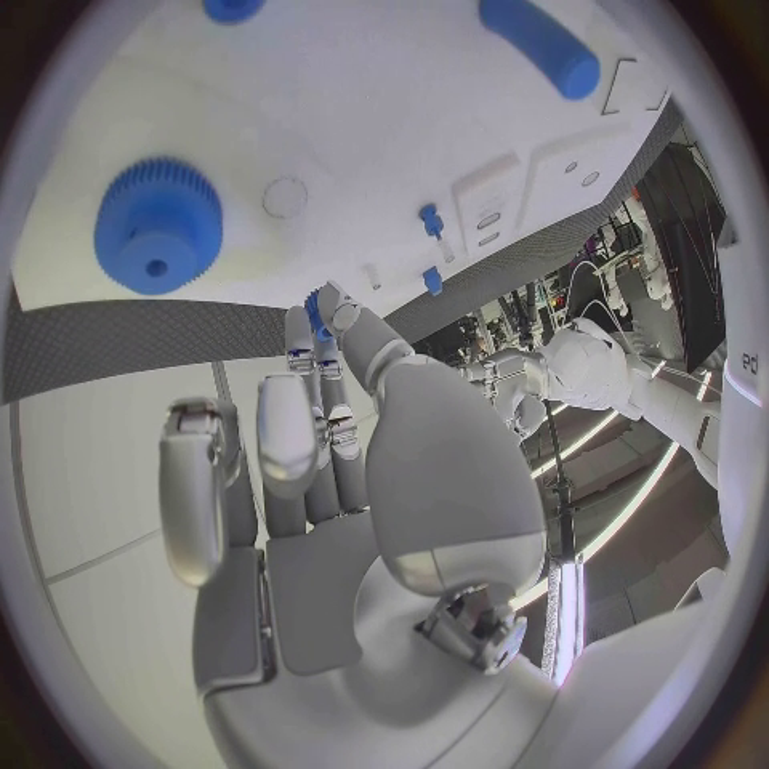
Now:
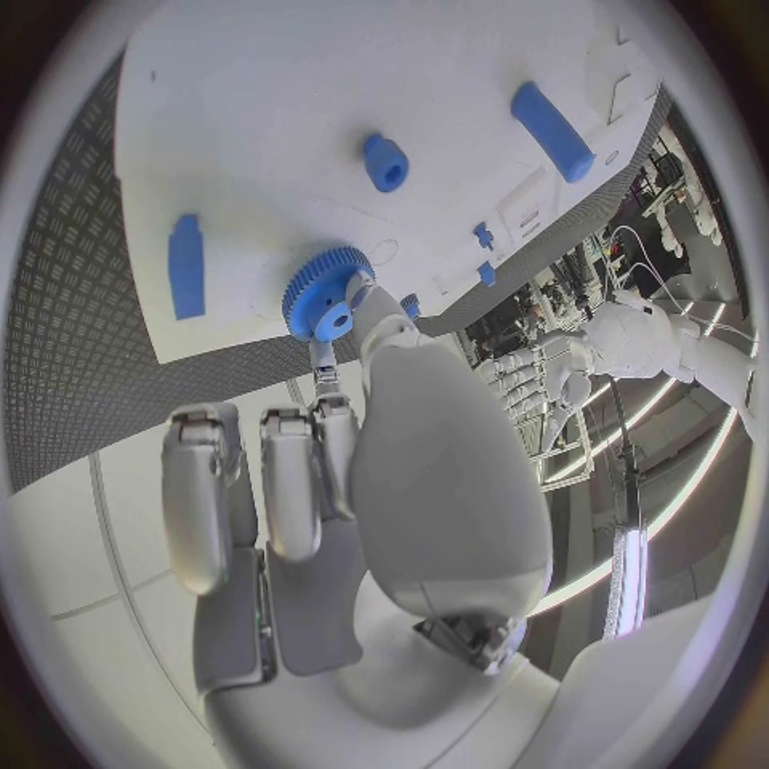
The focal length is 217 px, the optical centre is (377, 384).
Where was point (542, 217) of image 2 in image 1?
[503, 225]
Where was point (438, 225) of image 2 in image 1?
[370, 181]
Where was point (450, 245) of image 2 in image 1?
[389, 224]
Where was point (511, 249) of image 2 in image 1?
[463, 259]
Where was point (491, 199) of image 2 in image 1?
[446, 171]
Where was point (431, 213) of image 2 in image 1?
[361, 157]
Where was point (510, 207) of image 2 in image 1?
[469, 191]
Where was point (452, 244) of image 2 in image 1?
[391, 222]
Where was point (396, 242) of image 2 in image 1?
[308, 189]
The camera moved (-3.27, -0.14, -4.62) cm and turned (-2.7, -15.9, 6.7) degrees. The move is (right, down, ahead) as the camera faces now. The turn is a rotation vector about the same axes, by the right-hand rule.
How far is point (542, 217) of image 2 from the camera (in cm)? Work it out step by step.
Same point in image 1: (503, 225)
Lens distortion: too large to triangulate
Depth: about 18.0 cm
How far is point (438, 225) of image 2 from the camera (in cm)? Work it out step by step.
Same point in image 1: (370, 181)
Lens distortion: too large to triangulate
Depth: about 14.3 cm
